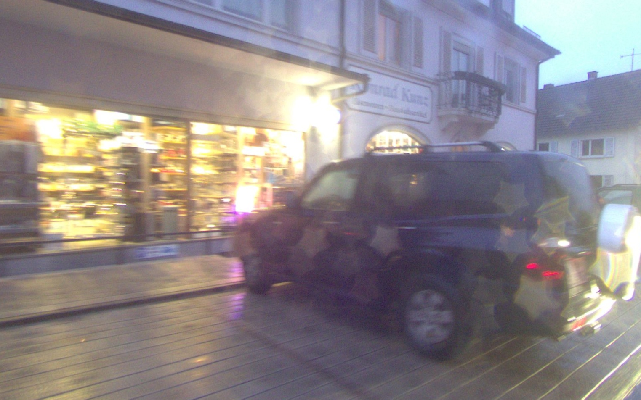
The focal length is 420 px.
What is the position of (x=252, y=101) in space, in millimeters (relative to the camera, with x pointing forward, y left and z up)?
(8585, 1390, 1942)

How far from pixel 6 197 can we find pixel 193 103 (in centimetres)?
322

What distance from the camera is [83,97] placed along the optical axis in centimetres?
660

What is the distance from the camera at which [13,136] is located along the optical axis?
6.22 metres

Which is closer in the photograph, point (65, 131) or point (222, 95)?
point (65, 131)

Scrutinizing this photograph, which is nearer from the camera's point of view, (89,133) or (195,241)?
(89,133)

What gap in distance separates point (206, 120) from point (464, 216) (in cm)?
588

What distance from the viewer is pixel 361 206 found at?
14.3 ft

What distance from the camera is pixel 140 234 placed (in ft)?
23.1

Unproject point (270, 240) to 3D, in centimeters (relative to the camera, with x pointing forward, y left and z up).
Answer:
(538, 64, -50)

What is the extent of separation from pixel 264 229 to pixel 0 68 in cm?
433

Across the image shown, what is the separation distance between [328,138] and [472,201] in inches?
224

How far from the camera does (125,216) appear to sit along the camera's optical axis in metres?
7.68

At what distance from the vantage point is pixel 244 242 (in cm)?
597

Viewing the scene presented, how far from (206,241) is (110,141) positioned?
7.85 ft

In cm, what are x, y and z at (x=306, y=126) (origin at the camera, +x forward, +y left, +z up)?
(952, 31, 162)

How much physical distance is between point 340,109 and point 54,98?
517 cm

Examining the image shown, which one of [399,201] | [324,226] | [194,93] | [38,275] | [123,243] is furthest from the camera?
[194,93]

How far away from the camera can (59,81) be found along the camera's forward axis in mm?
6363

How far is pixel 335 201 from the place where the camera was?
16.7 ft

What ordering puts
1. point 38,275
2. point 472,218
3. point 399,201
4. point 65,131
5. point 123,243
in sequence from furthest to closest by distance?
point 123,243 > point 65,131 > point 38,275 > point 399,201 > point 472,218

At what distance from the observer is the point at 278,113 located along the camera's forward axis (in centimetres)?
904

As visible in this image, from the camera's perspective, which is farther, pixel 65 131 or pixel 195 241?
pixel 195 241
